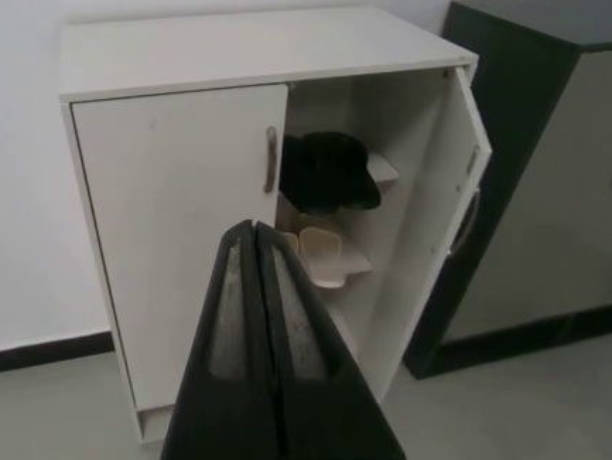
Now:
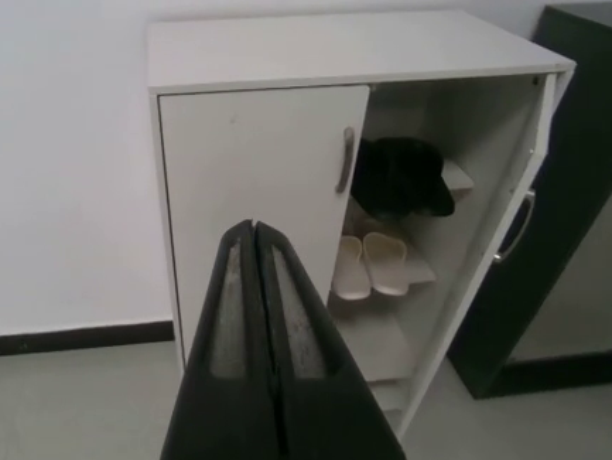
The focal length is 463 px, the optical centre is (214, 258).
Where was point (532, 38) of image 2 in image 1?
[440, 33]
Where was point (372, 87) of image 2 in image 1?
[290, 85]
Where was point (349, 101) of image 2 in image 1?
[269, 100]
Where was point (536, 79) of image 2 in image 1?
[446, 73]
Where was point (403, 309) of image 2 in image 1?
[343, 300]
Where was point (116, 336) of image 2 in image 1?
[58, 351]
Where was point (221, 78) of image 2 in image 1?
[136, 82]
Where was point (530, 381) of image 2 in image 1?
[465, 358]
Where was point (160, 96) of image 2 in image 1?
[73, 104]
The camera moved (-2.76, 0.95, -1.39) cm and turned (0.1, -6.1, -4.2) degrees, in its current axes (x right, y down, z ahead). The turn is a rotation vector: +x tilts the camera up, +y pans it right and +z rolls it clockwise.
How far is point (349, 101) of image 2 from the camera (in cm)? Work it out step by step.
Same point in image 1: (269, 100)
Lens distortion: small
Corrected for the turn = (269, 100) rotated by (-0.1, 6.1, 4.2) degrees = (331, 104)
Shift in x = 331 - 349 = -18 px
Pixels from centre = 331 - 214 = 117 px
Depth = (focal length · move right - pixels from centre · move ahead) / shift = (463 · (-2.76) - 117 · (-1.39)) / (-18) = (-1277.88 - (-162.63)) / (-18) = -1115.25 / (-18) = 62.0 cm
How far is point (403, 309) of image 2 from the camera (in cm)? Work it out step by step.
Same point in image 1: (343, 300)
Lens distortion: small
Corrected for the turn = (343, 300) rotated by (-0.1, 6.1, 4.2) degrees = (394, 314)
Shift in x = 394 - 403 = -9 px, too small to triangulate
Depth by eye ≈ 116.1 cm
